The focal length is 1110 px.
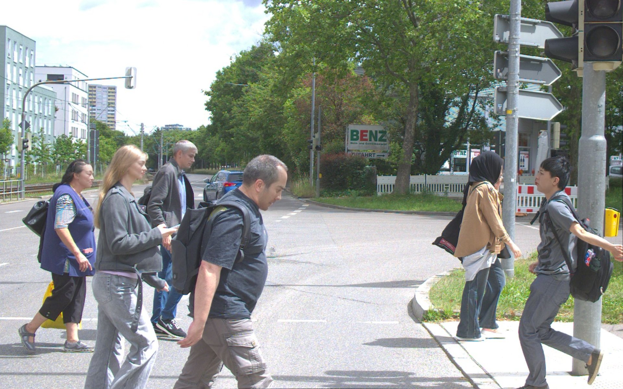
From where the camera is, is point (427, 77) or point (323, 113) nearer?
point (427, 77)

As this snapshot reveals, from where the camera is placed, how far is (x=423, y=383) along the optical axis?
8042mm

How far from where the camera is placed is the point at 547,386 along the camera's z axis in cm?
722

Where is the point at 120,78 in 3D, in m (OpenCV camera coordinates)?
(-8.96, -5.28, 52.70)

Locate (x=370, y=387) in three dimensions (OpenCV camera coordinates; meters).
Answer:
(0.44, 1.41, 7.97)

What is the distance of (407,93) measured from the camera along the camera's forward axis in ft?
178

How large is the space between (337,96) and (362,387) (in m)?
52.0

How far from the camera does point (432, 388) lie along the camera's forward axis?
7.88 meters

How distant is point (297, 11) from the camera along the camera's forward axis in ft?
141

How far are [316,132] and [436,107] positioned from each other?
29.6 feet

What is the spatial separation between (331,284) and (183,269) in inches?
363

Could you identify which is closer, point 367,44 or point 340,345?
point 340,345

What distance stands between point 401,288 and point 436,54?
36.0 meters

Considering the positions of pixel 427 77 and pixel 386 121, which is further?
pixel 386 121

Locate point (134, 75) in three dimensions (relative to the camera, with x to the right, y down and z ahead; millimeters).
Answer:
(-8362, -5492, 53135)

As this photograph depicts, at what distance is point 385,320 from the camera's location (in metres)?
11.4

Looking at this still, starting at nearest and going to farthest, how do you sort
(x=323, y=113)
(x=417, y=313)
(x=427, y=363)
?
(x=427, y=363), (x=417, y=313), (x=323, y=113)

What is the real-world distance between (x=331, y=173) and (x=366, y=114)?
3.45 metres

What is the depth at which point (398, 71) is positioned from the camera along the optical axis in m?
46.7

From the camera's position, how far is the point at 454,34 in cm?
3987

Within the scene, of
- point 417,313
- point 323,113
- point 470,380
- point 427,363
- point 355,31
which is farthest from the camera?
point 323,113

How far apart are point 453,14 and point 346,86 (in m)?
11.1

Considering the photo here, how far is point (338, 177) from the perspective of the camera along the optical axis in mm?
53522
